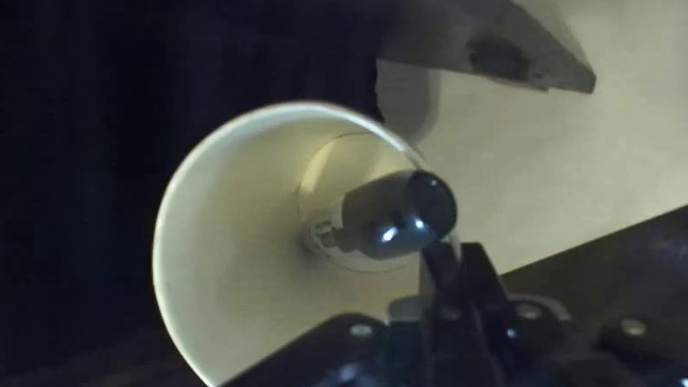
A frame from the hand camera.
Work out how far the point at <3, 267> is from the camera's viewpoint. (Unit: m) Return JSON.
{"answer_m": 0.206}
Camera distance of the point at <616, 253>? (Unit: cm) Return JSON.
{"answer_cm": 30.8}
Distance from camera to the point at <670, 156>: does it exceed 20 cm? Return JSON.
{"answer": true}
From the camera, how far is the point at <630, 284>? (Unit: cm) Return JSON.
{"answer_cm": 30.6}
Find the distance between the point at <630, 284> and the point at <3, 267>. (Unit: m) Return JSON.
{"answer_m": 0.267}
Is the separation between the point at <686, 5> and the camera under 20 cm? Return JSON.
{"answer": false}
